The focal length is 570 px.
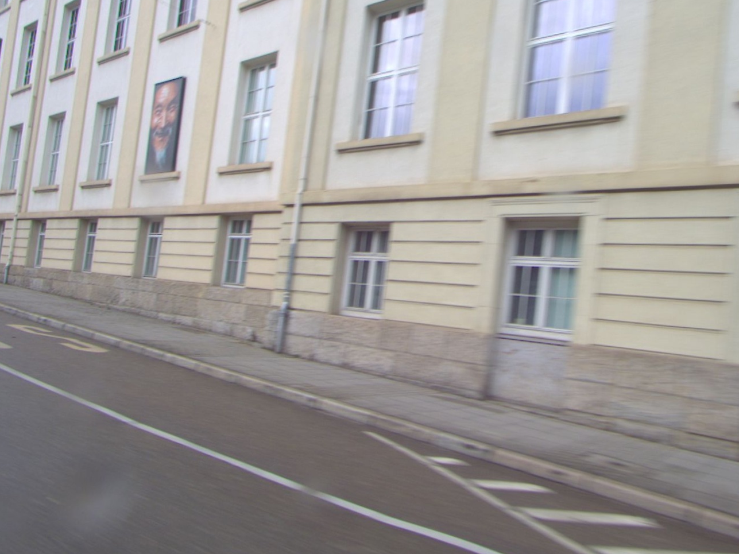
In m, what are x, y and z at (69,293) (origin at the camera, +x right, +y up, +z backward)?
(-11.17, -0.63, -22.51)

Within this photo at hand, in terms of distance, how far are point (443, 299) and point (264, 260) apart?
248 inches

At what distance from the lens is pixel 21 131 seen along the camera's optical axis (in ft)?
96.2

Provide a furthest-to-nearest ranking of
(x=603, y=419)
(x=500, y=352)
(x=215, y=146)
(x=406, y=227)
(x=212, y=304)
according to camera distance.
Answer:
(x=215, y=146), (x=212, y=304), (x=406, y=227), (x=500, y=352), (x=603, y=419)

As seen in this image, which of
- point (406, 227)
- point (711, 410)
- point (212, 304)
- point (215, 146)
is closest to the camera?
point (711, 410)

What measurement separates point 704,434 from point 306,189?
963 cm

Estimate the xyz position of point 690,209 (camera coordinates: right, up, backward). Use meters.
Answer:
(4.67, 0.96, -7.88)

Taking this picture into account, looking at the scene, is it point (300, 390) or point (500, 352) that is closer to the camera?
point (300, 390)

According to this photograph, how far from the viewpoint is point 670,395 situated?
7.65 metres

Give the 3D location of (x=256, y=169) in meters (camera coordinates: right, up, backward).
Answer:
(-3.03, 2.82, -16.01)

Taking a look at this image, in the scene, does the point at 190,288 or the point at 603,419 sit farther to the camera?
the point at 190,288

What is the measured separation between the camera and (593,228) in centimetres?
884

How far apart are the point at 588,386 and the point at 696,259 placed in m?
2.39

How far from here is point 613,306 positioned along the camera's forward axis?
8.45m

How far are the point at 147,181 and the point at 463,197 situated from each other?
13.2 metres

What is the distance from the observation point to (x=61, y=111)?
2563cm

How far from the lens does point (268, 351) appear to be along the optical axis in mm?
13569

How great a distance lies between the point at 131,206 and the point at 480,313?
49.0 ft

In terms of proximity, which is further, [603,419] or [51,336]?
[51,336]

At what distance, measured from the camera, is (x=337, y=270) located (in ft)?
41.6

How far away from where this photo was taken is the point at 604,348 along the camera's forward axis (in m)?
8.46

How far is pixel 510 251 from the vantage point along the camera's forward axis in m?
10.2

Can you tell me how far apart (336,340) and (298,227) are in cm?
285
